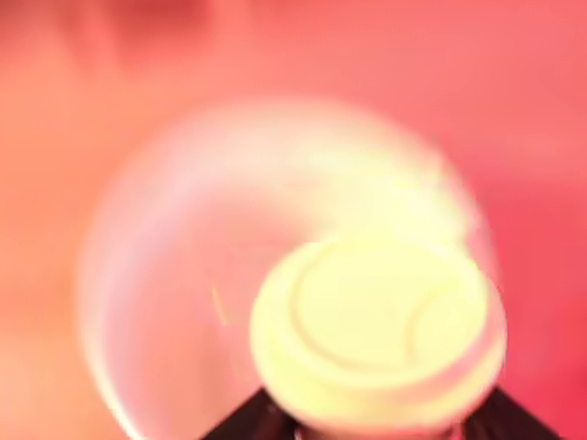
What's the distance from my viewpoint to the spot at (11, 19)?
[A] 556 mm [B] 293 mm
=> B
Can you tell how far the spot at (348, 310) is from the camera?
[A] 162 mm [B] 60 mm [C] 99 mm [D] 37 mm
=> C
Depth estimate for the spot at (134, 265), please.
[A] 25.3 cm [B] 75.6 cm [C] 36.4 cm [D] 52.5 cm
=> A
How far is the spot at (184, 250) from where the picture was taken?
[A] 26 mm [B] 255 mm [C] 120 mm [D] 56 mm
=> B
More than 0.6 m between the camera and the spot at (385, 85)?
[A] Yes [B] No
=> B
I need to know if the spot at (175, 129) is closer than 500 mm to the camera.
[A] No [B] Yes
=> B
